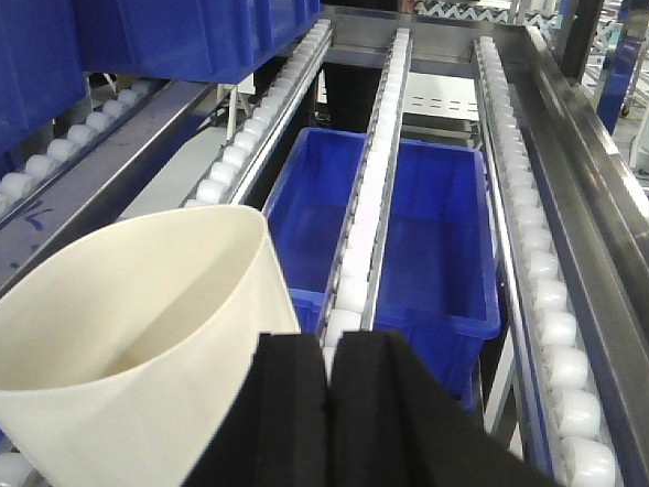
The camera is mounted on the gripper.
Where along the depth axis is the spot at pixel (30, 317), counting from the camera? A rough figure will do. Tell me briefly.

26 cm or so.

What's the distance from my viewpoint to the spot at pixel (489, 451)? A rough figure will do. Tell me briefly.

Around 7 cm.

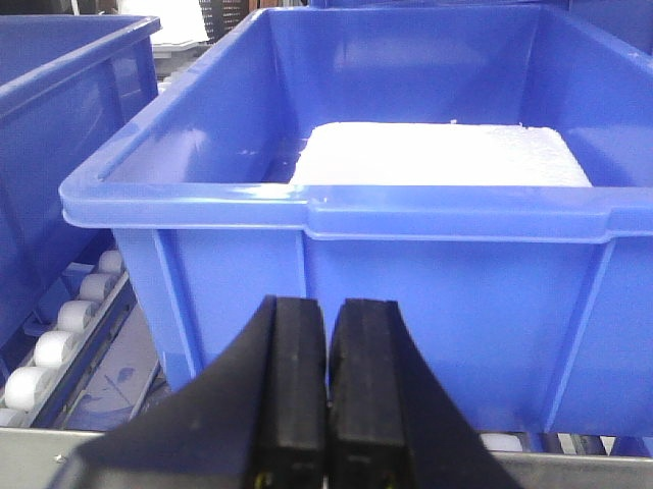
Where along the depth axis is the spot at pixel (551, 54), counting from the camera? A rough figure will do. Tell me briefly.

54 cm or so.

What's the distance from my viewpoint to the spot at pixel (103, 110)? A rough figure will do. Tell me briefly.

Around 50 cm.

